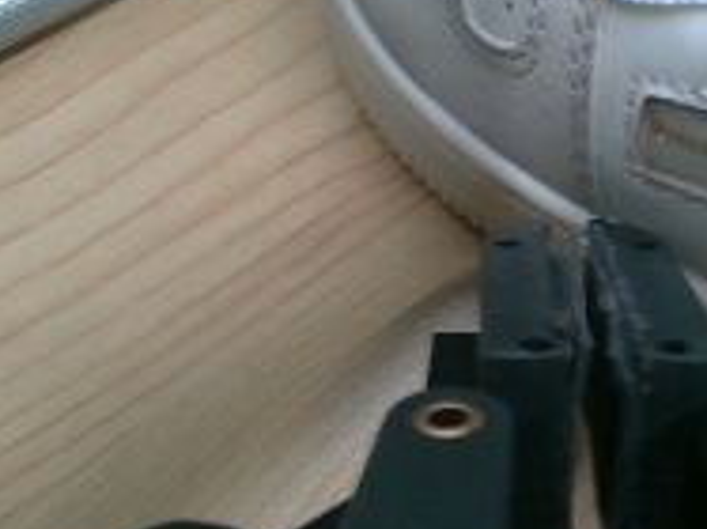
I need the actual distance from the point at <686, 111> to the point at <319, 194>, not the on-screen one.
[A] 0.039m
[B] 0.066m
[B] 0.066m
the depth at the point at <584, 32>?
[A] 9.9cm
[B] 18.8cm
[A] 9.9cm
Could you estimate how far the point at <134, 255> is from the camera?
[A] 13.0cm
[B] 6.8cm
[A] 13.0cm
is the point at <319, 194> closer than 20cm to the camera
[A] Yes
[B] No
[A] Yes
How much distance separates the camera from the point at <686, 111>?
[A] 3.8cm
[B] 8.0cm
[B] 8.0cm
